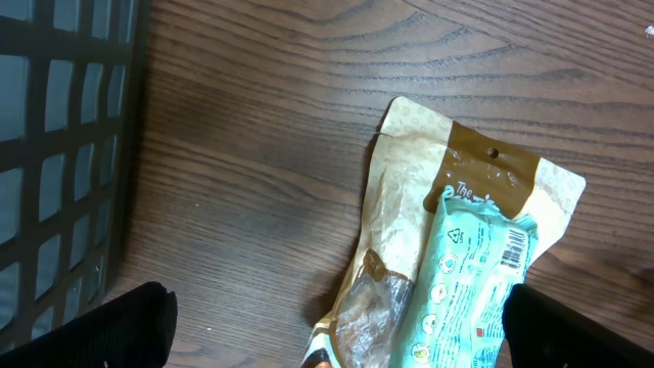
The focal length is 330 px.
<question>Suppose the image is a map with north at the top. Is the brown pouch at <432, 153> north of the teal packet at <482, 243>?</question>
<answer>yes</answer>
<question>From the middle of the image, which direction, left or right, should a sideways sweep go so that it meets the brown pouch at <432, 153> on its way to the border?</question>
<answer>right</answer>
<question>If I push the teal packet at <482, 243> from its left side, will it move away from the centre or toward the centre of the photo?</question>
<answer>away from the centre</answer>
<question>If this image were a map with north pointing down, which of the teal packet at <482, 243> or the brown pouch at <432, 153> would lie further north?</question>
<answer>the teal packet</answer>
